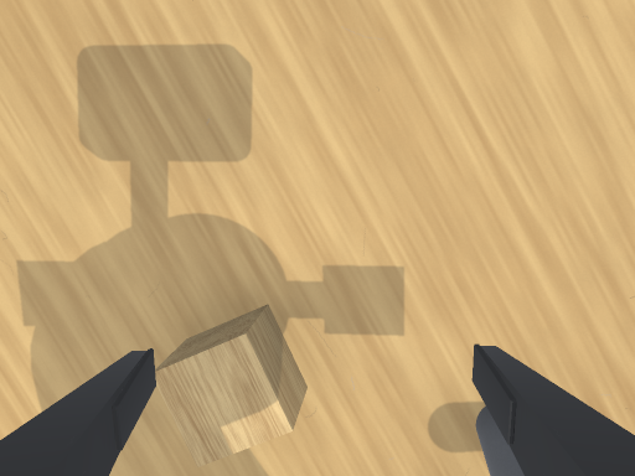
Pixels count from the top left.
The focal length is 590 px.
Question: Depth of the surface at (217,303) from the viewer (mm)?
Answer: 286mm

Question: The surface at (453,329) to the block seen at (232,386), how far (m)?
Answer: 0.104m

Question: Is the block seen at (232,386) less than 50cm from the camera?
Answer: yes

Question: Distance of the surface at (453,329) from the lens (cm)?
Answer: 27.5cm

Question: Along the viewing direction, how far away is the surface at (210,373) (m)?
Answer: 0.244m

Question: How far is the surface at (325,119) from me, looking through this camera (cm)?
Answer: 26.7cm

